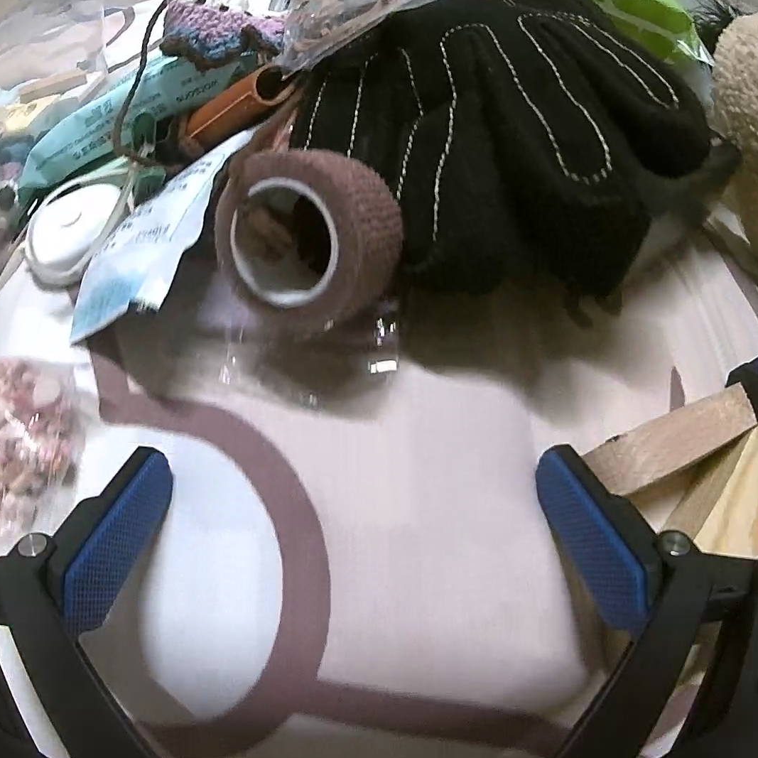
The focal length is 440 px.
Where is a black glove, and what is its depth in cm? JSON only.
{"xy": [518, 129], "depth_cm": 9.4}
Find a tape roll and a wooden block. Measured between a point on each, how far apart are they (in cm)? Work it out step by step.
Tape roll: at (337, 216), depth ~ 9.4 cm
Wooden block: at (648, 453), depth ~ 9.7 cm
Gap in the image plane ~ 10.4 cm
Depth gap = 9.7 - 9.4 = 0.3 cm
Straight-line distance = sqrt(gap in the image plane**2 + depth gap**2) = sqrt(10.4**2 + 0.3**2) = 10.4 cm
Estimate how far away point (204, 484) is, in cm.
10.7
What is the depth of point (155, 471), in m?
0.097
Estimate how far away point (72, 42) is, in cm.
21.9
